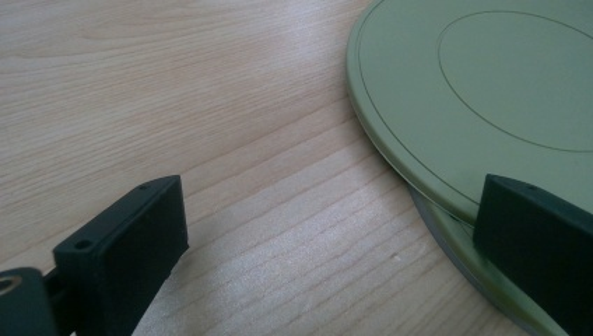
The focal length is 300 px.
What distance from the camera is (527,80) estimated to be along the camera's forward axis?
4.93 inches

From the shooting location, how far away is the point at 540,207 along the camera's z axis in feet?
0.217

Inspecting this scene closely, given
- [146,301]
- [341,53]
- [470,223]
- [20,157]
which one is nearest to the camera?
[146,301]

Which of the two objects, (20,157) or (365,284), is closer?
(365,284)

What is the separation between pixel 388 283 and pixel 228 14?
0.155 metres

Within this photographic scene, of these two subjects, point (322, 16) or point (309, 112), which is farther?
point (322, 16)

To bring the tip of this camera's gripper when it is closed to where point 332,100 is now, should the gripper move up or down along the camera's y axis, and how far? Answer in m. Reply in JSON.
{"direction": "up", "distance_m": 0.038}

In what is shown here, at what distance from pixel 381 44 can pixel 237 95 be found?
68 mm

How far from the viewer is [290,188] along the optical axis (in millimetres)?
116

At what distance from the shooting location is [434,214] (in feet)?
0.342

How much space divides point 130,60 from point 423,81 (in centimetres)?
13.6

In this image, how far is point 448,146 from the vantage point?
107 millimetres

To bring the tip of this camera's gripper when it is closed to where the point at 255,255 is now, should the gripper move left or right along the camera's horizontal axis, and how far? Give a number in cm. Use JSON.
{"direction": "left", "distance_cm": 2.4}

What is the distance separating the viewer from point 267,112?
13.4 cm

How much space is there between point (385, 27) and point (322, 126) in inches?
2.22

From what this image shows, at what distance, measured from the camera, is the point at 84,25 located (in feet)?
0.522

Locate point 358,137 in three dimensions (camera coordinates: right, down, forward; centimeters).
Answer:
(2.6, -1.3, 12.9)

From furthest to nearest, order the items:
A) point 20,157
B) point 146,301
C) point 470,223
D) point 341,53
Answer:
point 341,53 > point 20,157 > point 470,223 > point 146,301

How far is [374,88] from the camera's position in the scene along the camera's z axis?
120 millimetres

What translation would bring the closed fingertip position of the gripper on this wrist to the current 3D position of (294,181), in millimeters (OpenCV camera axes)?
(-10, -2, 4)

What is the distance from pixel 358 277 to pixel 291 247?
0.025m

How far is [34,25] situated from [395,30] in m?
0.184

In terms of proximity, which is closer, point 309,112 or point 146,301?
point 146,301

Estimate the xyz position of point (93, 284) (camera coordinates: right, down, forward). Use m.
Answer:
(-0.038, 0.022, 0.056)

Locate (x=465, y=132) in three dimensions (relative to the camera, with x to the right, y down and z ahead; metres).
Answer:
(0.062, -0.013, 0.111)

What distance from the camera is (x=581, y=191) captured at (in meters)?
0.093

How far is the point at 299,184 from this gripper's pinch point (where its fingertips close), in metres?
0.009
